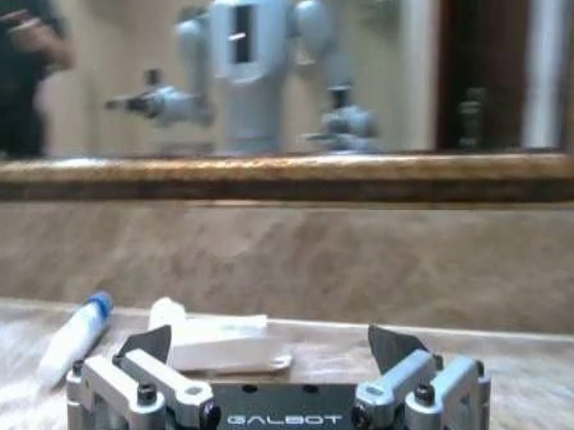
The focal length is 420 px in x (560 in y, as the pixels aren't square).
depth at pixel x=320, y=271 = 57.4 centimetres.
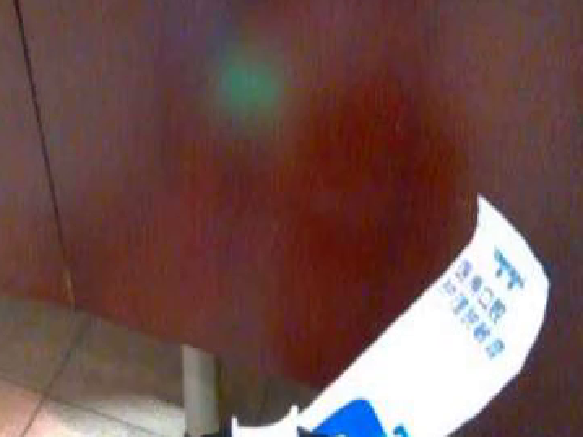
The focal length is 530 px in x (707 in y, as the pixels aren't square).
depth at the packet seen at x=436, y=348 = 22.4 centimetres.
